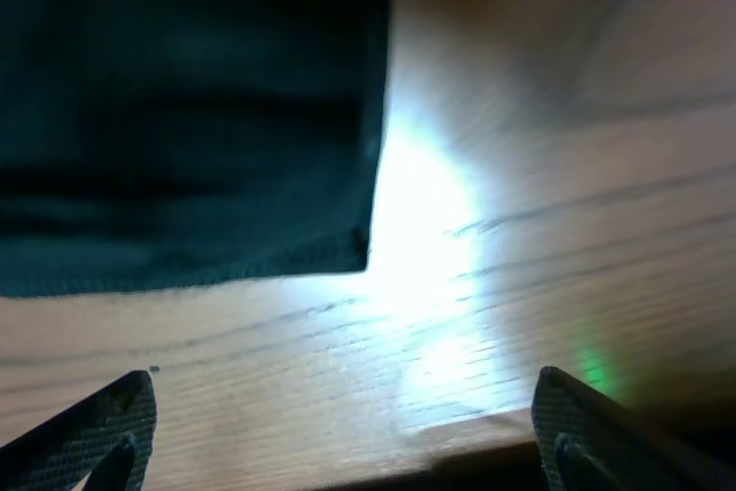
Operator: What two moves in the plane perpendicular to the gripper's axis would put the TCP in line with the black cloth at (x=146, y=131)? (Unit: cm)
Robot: Left 5.0cm, up 5.0cm.
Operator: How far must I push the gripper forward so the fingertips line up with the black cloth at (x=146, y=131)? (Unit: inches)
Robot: 1.7in.
